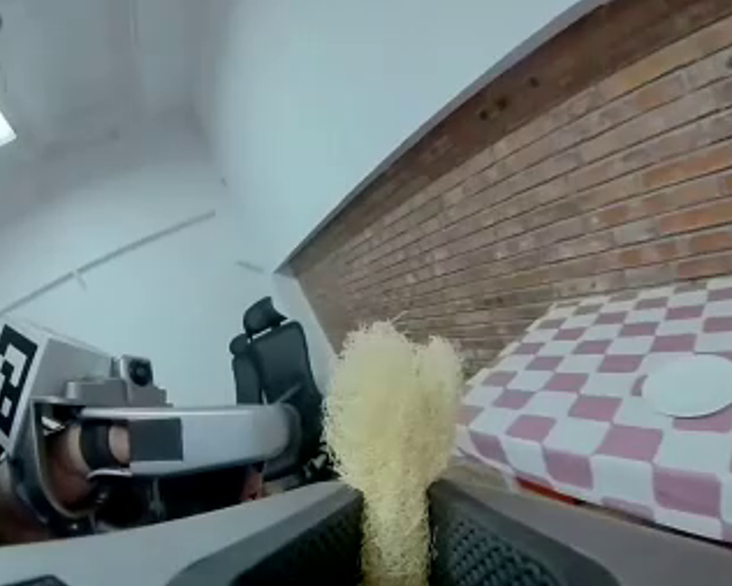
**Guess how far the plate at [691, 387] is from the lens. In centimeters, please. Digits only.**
38.6

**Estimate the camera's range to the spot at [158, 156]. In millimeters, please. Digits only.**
2789

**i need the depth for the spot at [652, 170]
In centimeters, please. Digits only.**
64.8

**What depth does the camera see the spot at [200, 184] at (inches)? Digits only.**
114.9

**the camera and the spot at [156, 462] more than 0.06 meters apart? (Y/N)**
Y

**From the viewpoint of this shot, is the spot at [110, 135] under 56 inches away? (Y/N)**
N

